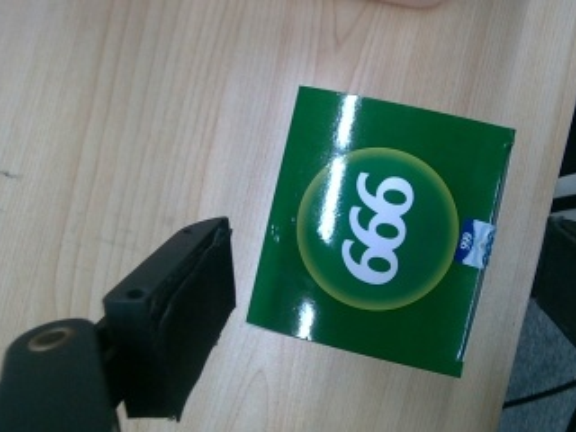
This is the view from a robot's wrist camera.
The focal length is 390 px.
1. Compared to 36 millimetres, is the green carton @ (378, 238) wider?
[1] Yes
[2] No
1
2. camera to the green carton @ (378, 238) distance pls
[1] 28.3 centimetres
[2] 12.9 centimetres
2
